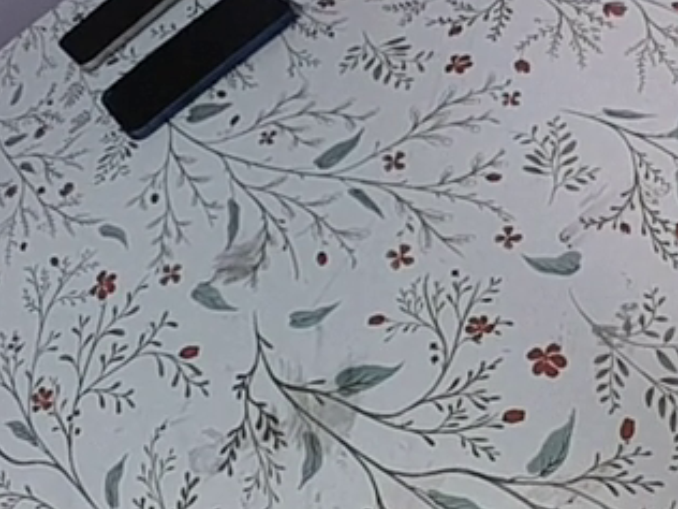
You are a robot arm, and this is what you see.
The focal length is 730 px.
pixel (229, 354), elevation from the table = 0.000 m
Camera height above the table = 0.301 m
